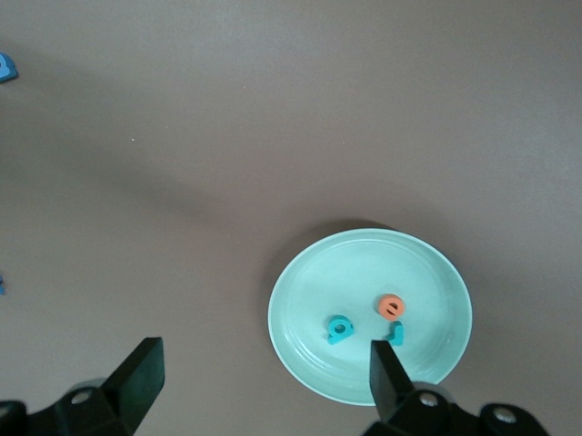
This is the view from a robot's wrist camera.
The photo places the green plate at [300, 291] at a depth of 0.364 m.
The scene depth at the surface at [376, 166] is 0.330 m.
Looking through the camera, the surface at [111, 304] is about 0.404 m away.
The surface at [65, 20] is at a depth of 0.325 m.
Measured from the camera, the farther of the surface at [230, 361] and the surface at [428, 48] is the surface at [230, 361].
The camera is separated from the surface at [297, 364] by 0.376 m.
The distance from the camera to the surface at [284, 379] is 0.405 m.
